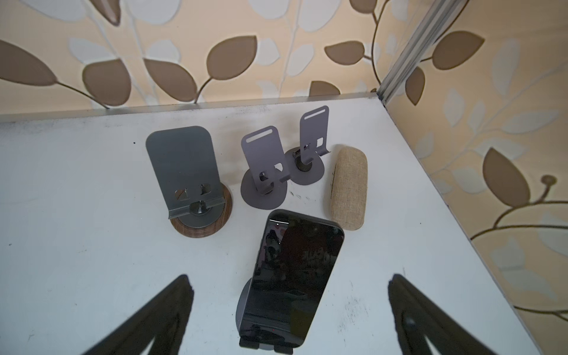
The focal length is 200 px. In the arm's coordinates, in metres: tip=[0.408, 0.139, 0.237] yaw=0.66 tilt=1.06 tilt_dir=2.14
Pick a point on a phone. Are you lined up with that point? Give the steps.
Phone: pixel (302, 246)
Spot straight below the gripper: (268, 302)
Gap right in the picture ≈ 0.024 m
Gap up in the picture ≈ 0.039 m
Picture right, in the arm's axes = (cos(yaw), sin(yaw)) = (cos(0.66), sin(0.66)) = (0.790, 0.613)
Picture up, in the arm's axes = (-sin(yaw), cos(yaw)) = (-0.613, 0.790)
Move = gap right × picture right + gap up × picture up = 0.024 × (0.790, 0.613) + 0.039 × (-0.613, 0.790) = (-0.005, 0.046) m
Target = tip + move = (0.408, 0.139) + (-0.005, 0.046) = (0.403, 0.185) m
Length of the move = √((-0.005)² + 0.046²) = 0.046 m
Lined up (within 0.02 m)? 0.046 ≥ 0.02, so no
